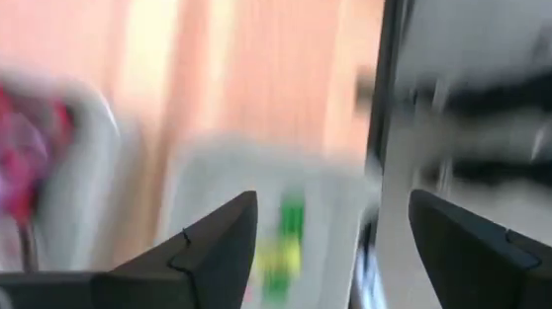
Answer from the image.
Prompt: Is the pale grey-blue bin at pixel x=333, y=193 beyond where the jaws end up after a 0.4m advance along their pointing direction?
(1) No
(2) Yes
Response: 1

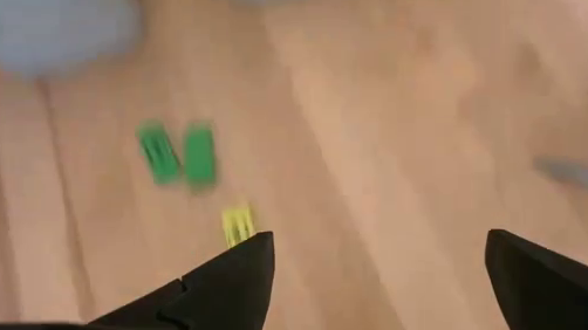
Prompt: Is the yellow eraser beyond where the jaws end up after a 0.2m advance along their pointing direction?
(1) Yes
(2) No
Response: 2

